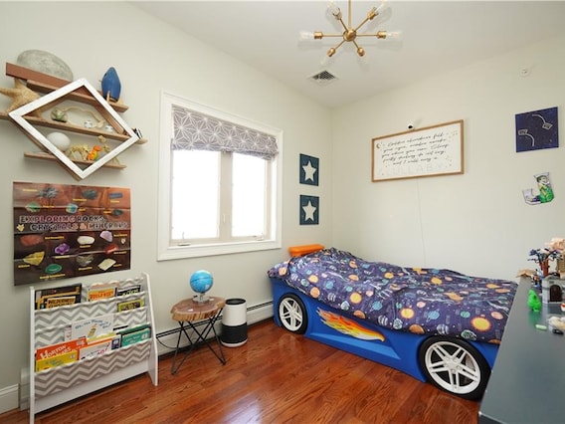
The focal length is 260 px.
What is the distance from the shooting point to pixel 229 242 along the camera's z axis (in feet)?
9.00

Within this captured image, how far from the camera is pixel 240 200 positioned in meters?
2.87

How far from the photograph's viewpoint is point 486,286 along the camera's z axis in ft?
6.81

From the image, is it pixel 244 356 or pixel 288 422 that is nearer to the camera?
pixel 288 422

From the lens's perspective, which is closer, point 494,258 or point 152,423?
point 152,423

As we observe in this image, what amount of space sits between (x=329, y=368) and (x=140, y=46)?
9.49 ft

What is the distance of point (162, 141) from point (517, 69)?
3.30 m

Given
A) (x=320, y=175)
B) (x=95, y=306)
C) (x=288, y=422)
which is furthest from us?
(x=320, y=175)

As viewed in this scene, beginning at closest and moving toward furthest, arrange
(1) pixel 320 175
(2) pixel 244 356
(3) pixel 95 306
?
1. (3) pixel 95 306
2. (2) pixel 244 356
3. (1) pixel 320 175

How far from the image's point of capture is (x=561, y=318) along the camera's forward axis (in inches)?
34.7

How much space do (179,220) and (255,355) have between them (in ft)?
4.39

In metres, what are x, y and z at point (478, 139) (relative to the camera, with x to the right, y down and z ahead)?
(2.00, -0.73, 2.58)

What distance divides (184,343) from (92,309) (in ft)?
2.75

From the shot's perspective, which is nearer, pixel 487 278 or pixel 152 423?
pixel 152 423

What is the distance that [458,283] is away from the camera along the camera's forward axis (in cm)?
227

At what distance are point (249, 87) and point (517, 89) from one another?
8.57ft

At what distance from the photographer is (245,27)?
227 centimetres

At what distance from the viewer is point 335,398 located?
1.65 m

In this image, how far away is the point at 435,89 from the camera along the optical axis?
286 centimetres

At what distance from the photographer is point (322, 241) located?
3.67 m

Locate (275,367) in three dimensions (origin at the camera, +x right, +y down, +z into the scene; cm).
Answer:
(-5, 118, 200)

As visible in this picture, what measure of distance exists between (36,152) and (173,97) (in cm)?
105

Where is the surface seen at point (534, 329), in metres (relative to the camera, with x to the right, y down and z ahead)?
(0.83, 0.38, 0.82)
